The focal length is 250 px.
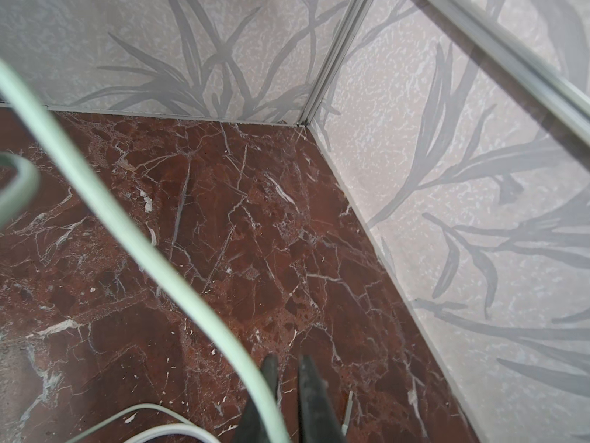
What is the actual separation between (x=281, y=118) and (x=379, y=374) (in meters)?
0.694

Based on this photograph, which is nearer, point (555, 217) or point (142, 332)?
point (142, 332)

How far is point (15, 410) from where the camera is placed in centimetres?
25.6

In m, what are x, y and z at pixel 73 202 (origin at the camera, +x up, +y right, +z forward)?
(0.029, -0.359, 0.388)

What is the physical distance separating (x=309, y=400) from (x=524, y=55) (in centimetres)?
51.6

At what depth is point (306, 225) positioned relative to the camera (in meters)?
0.568

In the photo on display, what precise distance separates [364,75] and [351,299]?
1.668ft

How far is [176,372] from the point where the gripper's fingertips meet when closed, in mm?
320

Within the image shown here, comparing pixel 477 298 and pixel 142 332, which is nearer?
pixel 142 332

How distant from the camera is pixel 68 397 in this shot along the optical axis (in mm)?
278

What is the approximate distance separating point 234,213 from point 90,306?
0.265 meters

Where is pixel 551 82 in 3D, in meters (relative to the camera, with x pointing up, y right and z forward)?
(0.175, 0.345, 0.354)

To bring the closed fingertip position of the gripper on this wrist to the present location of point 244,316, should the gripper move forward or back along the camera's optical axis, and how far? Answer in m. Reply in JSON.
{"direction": "forward", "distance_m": 0.314}

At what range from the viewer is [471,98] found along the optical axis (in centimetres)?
45.9

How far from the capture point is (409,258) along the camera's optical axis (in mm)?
593

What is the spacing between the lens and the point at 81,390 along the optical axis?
0.936 ft

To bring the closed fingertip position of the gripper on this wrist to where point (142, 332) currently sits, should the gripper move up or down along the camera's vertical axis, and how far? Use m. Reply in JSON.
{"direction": "down", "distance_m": 0.094}

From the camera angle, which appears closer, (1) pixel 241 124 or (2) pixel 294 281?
(2) pixel 294 281

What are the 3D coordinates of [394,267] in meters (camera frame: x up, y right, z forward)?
(-0.105, 0.240, 0.619)

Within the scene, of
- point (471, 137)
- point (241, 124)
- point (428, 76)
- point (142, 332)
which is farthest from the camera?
point (241, 124)

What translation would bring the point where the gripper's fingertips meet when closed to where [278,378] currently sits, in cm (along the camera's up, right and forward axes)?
(-17.5, -2.1, 28.9)

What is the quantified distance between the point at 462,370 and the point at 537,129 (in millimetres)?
433

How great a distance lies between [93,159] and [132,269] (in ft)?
0.719

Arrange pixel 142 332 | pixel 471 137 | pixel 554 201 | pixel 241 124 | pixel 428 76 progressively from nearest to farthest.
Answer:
pixel 142 332, pixel 554 201, pixel 471 137, pixel 428 76, pixel 241 124

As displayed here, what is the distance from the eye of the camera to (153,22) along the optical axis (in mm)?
481

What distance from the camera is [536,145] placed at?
398mm

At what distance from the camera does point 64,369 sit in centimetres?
28.8
